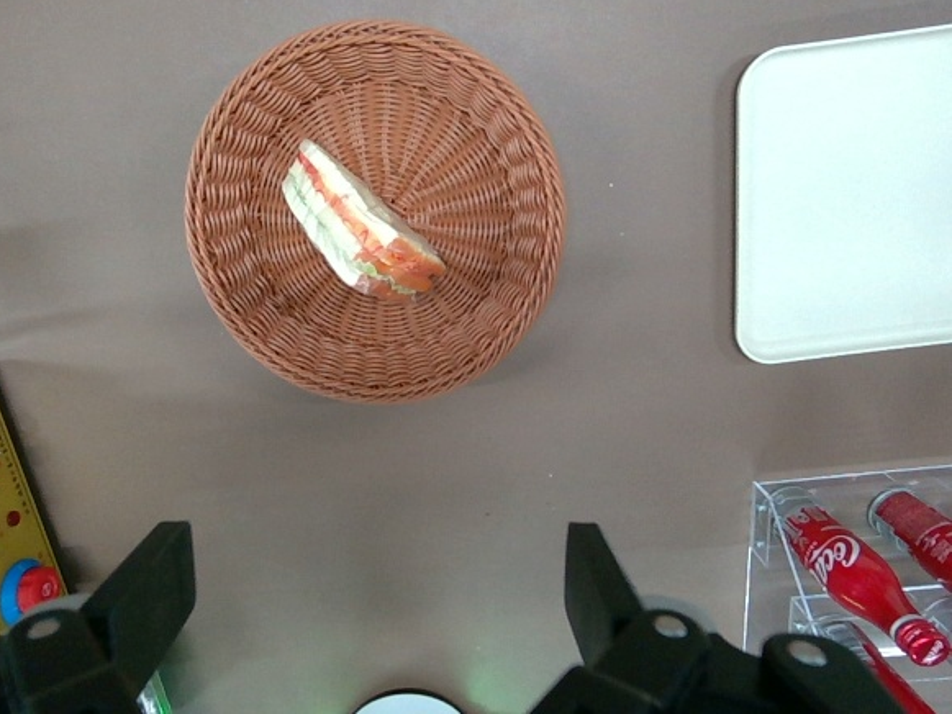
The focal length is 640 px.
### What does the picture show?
A robot gripper is above a grey surface with a sandwich in a round wicker basket, a pale tray, and red bottles in a clear rack.

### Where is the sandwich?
In the wicker basket

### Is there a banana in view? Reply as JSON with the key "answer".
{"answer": "no"}

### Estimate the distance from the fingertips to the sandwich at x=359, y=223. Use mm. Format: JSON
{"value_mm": 299}

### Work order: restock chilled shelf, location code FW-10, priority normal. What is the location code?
The location code is FW-10.

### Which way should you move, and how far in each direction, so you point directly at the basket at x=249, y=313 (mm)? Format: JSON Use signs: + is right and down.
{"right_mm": -136, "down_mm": -5}

